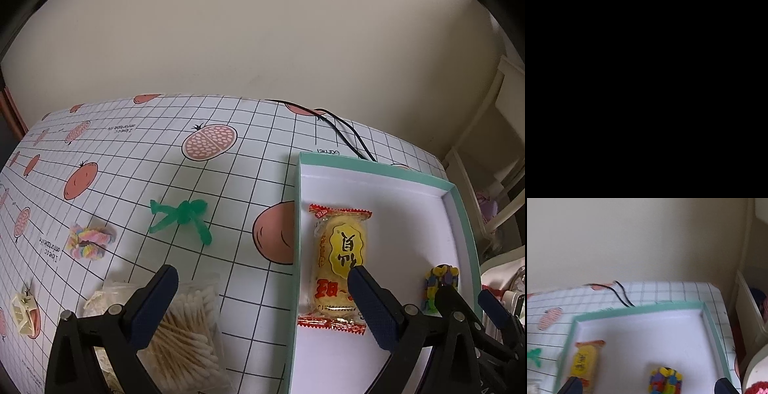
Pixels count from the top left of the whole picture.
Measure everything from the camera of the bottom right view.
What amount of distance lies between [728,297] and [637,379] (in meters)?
0.377

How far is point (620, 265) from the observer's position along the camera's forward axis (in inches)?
17.22

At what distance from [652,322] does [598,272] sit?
0.273 metres

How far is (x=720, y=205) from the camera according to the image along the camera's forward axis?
0.298 m

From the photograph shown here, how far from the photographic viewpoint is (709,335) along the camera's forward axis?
0.736 ft

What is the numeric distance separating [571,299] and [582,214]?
0.731ft

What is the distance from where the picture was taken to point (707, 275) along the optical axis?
0.418 meters

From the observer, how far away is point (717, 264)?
39.2 centimetres

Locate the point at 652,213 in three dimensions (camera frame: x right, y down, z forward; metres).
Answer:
(0.013, -0.196, 0.340)

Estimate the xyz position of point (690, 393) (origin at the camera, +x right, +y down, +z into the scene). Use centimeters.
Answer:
(5.5, 11.9, 16.8)

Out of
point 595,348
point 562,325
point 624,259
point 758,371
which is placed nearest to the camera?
point 758,371

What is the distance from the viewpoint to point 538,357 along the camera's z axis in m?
0.236

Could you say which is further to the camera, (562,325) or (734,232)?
(734,232)

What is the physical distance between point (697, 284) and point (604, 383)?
0.904 feet

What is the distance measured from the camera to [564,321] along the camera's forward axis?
0.309 meters

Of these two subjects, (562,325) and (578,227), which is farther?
(578,227)

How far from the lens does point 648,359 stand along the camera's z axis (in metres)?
0.214
